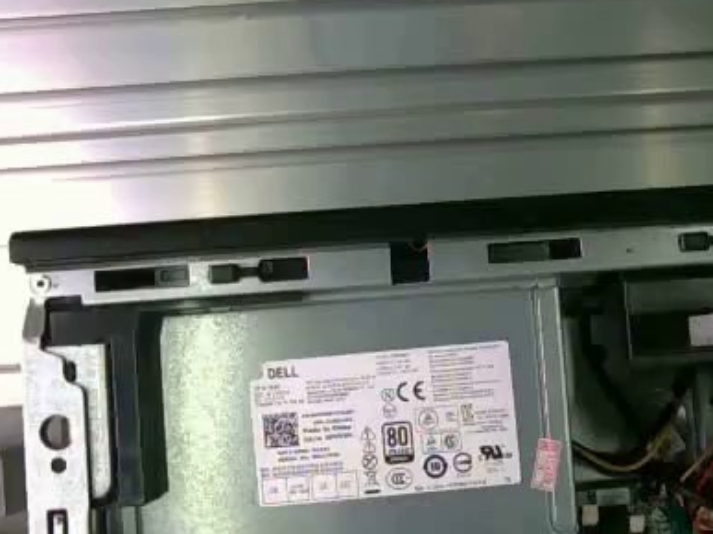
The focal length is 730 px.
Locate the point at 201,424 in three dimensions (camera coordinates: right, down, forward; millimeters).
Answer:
(-45, 47, 214)

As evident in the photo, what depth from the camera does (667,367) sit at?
355 millimetres

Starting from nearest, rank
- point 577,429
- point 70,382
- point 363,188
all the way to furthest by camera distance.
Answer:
point 70,382 < point 577,429 < point 363,188

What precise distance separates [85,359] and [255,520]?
66 mm

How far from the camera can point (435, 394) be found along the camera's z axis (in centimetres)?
21.3

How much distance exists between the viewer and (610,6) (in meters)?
0.394

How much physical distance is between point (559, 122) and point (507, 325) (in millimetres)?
205

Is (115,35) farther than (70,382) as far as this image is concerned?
Yes

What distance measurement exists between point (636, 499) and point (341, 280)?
221 mm

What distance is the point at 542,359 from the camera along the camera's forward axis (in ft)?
0.699

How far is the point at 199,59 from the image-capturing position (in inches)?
15.70

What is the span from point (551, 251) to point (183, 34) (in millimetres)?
269

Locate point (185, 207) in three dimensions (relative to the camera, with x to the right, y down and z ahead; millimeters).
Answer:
(-88, -30, 388)

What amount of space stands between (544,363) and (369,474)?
2.42 inches

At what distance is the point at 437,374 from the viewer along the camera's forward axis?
0.701 ft

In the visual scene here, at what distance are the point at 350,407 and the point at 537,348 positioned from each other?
5.8 cm

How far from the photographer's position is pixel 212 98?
39.6cm

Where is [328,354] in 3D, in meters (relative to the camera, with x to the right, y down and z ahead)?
(-0.008, 0.026, 0.216)

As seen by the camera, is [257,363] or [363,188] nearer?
[257,363]

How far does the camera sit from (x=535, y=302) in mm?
215

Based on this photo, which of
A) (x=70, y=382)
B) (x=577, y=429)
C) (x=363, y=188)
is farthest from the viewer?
(x=363, y=188)

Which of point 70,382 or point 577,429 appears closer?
point 70,382

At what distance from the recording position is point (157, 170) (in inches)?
15.42
